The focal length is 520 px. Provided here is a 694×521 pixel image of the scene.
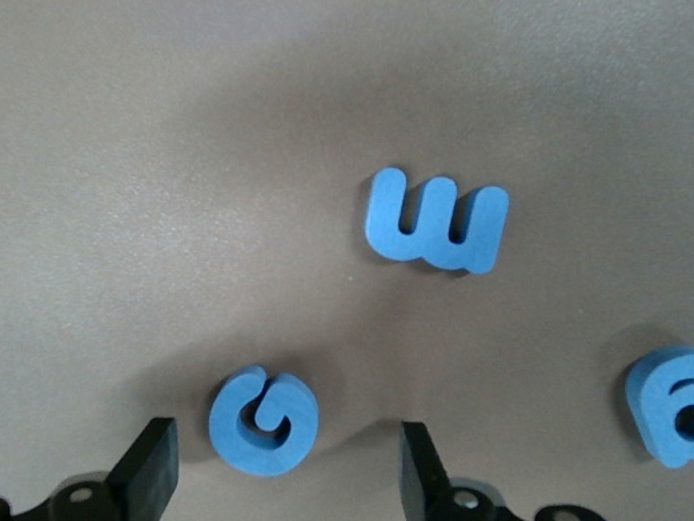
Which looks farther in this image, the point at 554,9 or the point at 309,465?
the point at 309,465

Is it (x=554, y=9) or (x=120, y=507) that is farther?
(x=554, y=9)

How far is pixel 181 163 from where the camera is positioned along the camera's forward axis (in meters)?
0.143

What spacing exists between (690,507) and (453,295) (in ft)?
0.335

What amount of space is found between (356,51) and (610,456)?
143mm

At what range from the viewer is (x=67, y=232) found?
0.146 metres

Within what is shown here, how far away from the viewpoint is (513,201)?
148mm

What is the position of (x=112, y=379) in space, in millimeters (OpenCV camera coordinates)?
(-72, 36, 154)

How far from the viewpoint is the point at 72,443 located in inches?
6.17

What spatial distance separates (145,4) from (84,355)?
0.102 meters

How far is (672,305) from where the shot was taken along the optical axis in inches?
6.08

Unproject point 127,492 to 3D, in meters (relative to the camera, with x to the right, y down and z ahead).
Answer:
(-0.051, 0.054, 0.116)

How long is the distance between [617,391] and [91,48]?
0.181 metres

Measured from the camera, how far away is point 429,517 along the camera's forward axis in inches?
4.15

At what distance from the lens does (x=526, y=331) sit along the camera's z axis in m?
0.155

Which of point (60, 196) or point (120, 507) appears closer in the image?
point (120, 507)

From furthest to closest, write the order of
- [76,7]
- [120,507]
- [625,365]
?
[625,365]
[76,7]
[120,507]

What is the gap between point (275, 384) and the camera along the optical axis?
0.148 m

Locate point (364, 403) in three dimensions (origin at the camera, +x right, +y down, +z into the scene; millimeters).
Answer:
(5, 43, 157)

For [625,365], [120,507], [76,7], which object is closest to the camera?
[120,507]

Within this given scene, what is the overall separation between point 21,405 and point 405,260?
0.126 metres

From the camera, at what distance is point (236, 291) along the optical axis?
150 millimetres

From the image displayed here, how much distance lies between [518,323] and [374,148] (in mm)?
66
